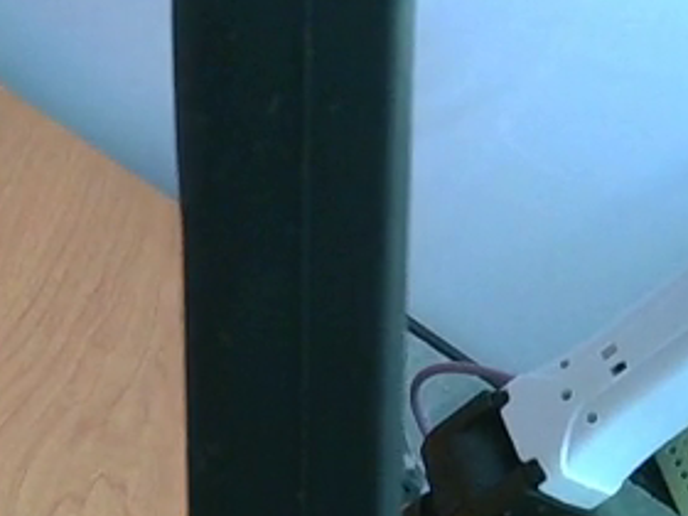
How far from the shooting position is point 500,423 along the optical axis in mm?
506

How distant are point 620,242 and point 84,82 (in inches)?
17.80

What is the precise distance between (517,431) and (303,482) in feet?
1.505

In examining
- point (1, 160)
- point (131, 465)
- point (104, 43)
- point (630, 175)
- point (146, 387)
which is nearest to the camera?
point (131, 465)

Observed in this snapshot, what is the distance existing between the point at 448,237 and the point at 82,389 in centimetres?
37.9

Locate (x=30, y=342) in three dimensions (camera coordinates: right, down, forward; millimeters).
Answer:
(-174, 47, 521)

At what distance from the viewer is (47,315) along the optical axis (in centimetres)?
54.6

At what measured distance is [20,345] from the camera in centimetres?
51.5

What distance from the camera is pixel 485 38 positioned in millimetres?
718

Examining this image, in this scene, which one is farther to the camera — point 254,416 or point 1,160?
point 1,160

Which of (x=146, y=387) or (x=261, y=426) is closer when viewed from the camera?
(x=261, y=426)

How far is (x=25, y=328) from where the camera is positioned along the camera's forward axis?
52.7 centimetres

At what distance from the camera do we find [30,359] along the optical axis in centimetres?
51.2

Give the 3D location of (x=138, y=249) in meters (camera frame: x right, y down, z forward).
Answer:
(-0.141, -0.005, 0.653)

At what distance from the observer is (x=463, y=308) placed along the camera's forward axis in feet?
2.799

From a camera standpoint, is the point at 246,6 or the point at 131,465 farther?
the point at 131,465

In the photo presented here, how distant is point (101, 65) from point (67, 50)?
0.027 metres

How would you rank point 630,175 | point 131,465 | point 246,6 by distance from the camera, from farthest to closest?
point 630,175 → point 131,465 → point 246,6

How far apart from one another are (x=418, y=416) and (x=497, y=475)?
0.825 ft

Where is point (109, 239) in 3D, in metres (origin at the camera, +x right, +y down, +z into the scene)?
(-0.158, -0.012, 0.637)

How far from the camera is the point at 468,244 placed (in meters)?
0.816

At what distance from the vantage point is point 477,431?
0.512 meters

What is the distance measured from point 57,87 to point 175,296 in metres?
0.198
